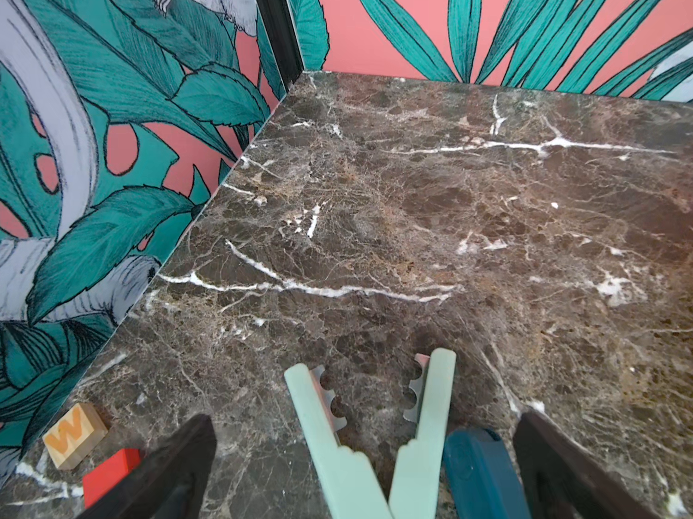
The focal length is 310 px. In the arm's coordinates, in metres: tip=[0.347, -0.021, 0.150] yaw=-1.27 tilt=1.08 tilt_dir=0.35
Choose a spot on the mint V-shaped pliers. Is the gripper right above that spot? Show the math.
Mint V-shaped pliers: at (358, 468)
Spot straight below the gripper: (381, 458)
Offset right in the picture ≈ -0.013 m
Offset up in the picture ≈ -0.007 m
Picture right, in the arm's axes = (cos(yaw), sin(yaw)) = (cos(-1.27), sin(-1.27)) = (0.296, -0.955)
Picture up, in the arm's axes = (-sin(yaw), cos(yaw)) = (0.955, 0.296)
Move = offset right × picture right + offset up × picture up = -0.013 × (0.296, -0.955) + (-0.007) × (0.955, 0.296) = (-0.011, 0.010) m
Goal = tip + move = (0.347, -0.021) + (-0.011, 0.010) = (0.336, -0.011) m
Distance to move = √((-0.011)² + 0.010²) = 0.015 m
Lined up (within 0.02 m)? 0.015 < 0.02, so yes
